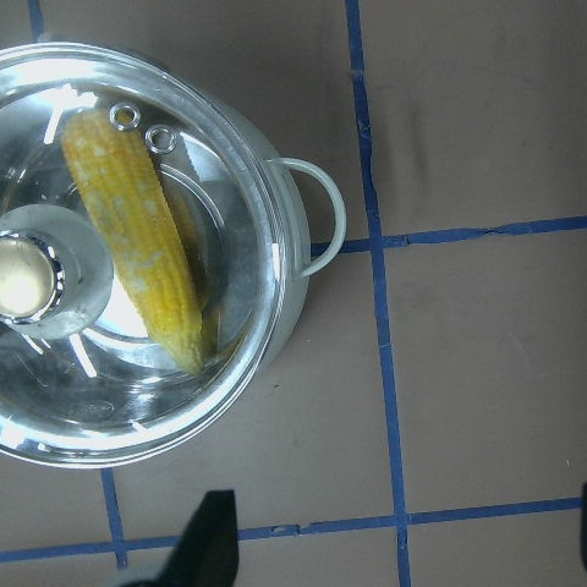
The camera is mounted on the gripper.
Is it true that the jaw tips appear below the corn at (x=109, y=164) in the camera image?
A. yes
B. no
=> A.
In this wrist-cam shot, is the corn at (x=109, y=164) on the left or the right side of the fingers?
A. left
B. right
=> A.
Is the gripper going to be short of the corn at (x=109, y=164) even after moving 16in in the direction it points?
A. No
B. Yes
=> A.
